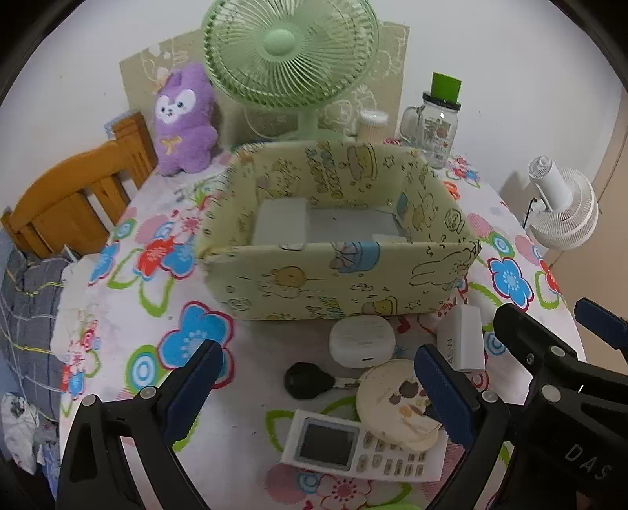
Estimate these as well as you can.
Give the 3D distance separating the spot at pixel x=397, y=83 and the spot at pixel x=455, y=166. Just about 21.7 cm.
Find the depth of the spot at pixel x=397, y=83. Estimated at 36.9 cm.
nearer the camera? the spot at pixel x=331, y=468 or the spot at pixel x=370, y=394 Closer: the spot at pixel x=331, y=468
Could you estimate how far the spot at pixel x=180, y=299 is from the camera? About 22.6 cm.
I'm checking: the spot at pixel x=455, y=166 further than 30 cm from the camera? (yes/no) yes
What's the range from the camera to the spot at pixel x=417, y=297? It's 18.3 cm away.
